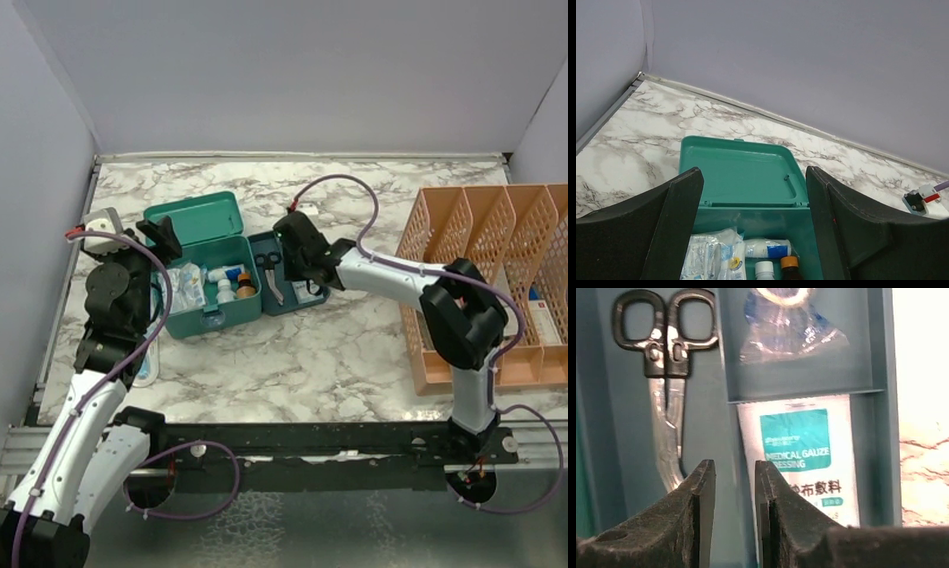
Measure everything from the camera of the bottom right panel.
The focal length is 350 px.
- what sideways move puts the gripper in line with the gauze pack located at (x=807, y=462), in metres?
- 0.037 metres to the right.
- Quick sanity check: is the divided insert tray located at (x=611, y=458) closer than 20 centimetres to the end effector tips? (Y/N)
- Y.
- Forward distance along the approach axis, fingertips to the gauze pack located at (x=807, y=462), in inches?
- 0.9 inches.
